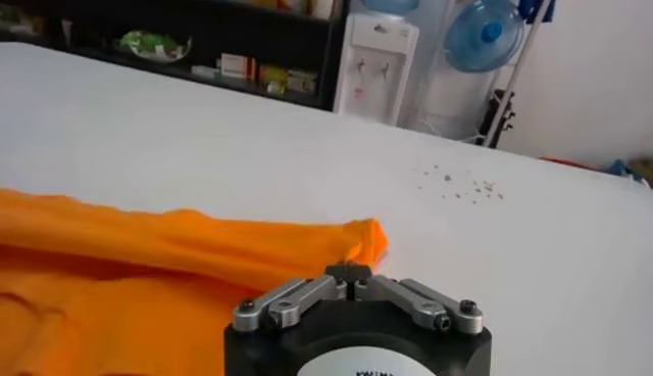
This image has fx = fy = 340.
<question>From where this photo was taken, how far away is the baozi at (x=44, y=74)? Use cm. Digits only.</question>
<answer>not in frame</answer>
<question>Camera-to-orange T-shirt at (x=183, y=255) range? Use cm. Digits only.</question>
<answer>26.4</answer>
